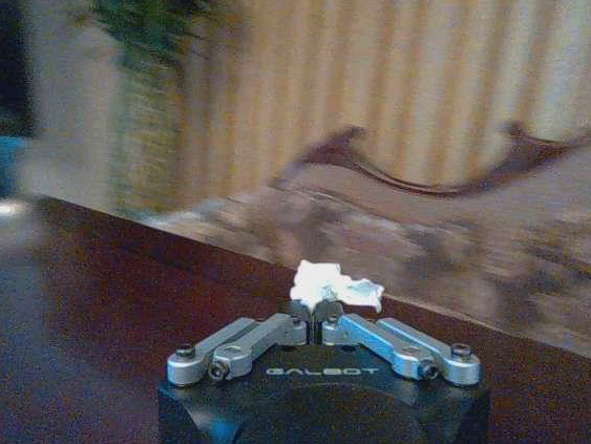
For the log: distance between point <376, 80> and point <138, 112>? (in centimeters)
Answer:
The distance is about 115.8 cm.
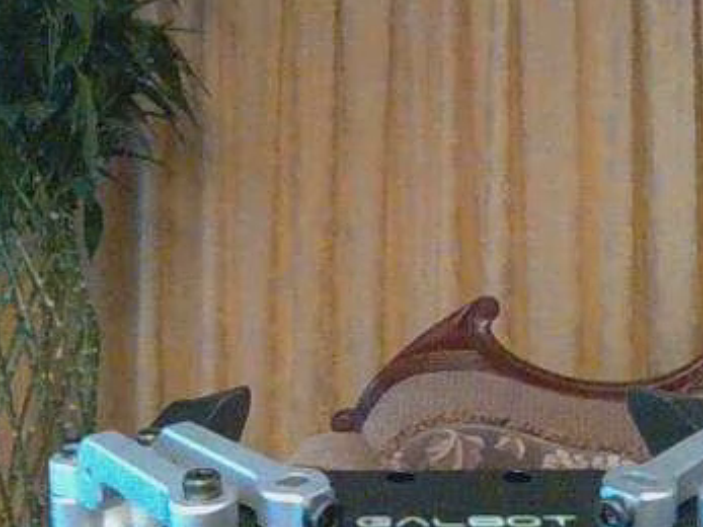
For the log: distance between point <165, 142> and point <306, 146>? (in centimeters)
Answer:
The distance is about 44.7 cm.
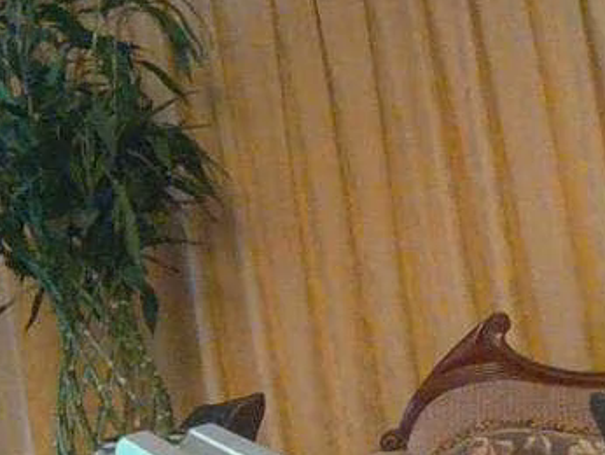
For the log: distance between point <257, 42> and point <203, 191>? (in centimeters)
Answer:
The distance is about 65.3 cm.
